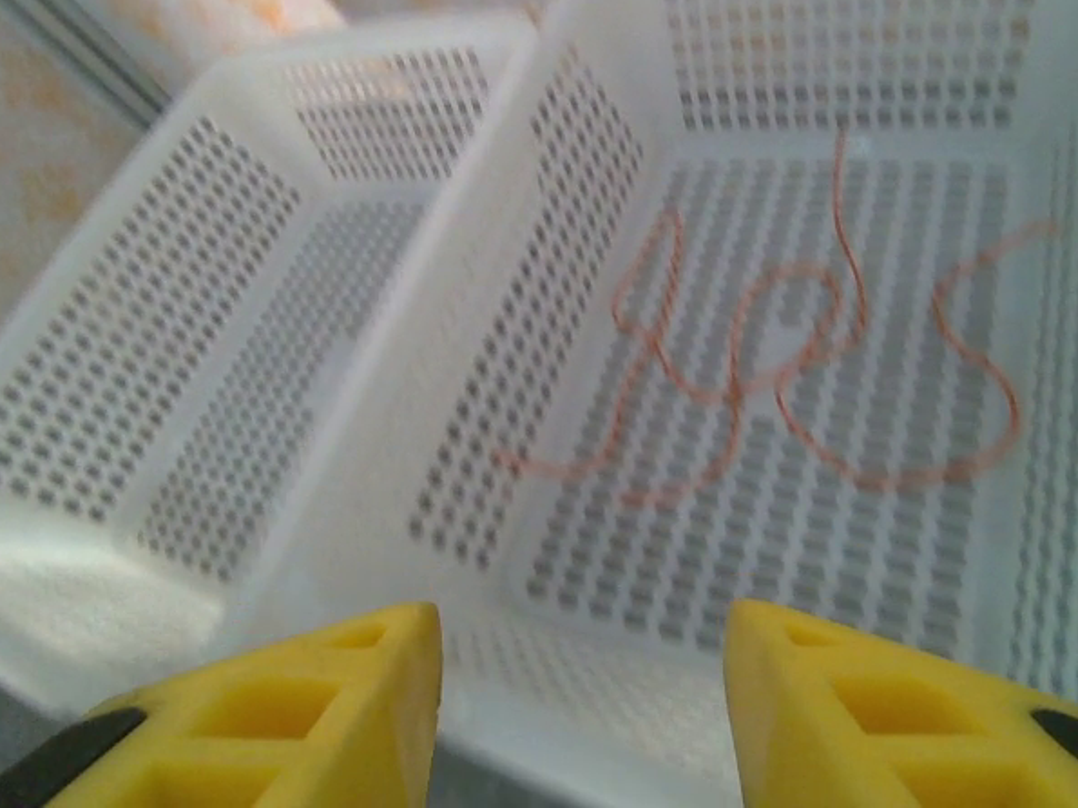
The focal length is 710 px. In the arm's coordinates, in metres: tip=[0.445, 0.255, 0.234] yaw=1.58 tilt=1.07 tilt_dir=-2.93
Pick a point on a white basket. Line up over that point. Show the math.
White basket: pixel (173, 355)
Spot straight below the gripper: (778, 754)
Offset right in the picture ≈ -0.332 m
Offset up in the picture ≈ 0.226 m
Picture right, in the arm's axes = (cos(yaw), sin(yaw)) = (cos(1.58), sin(1.58)) = (-0.009, 1.000)
Picture up, in the arm's axes = (-sin(yaw), cos(yaw)) = (-1.000, -0.009)
Move = offset right * picture right + offset up * picture up = -0.332 * (-0.009, 1.000) + 0.226 * (-1.000, -0.009) = (-0.223, -0.334) m
New position = tip + move = (0.445, 0.255) + (-0.223, -0.334) = (0.222, -0.079) m
Distance to move = sqrt((-0.223)^2 + (-0.334)^2) = 0.402 m
Lined up to begin with (within 0.02 m)? 0.402 >= 0.02, so no
